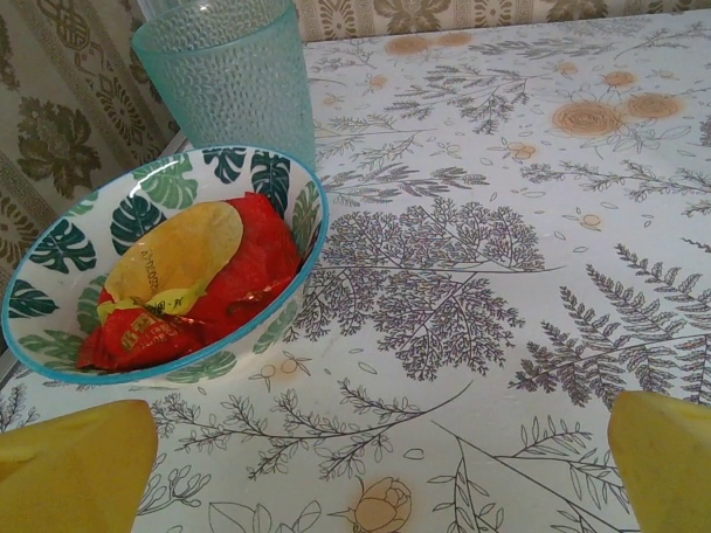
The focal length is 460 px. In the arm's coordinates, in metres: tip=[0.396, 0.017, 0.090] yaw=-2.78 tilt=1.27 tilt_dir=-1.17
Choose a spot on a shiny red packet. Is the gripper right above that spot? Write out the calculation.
Shiny red packet: pixel (235, 283)
Where the gripper would land: (411, 527)
Gap right in the picture ~ -0.054 m
Gap up in the picture ~ 0.066 m
Picture right, in the arm's axes = (cos(yaw), sin(yaw)) = (cos(-2.78), sin(-2.78)) = (-0.935, -0.354)
Picture up, in the arm's axes = (-sin(yaw), cos(yaw)) = (0.354, -0.935)
Move = gap right * picture right + gap up * picture up = -0.054 * (-0.935, -0.354) + 0.066 * (0.354, -0.935) = (0.074, -0.043) m
Target = tip + move = (0.396, 0.017) + (0.074, -0.043) = (0.470, -0.026) m
Distance to move = sqrt(0.074**2 + (-0.043)**2) = 0.086 m
Lined up (within 0.02 m)? 0.086 >= 0.02, so no
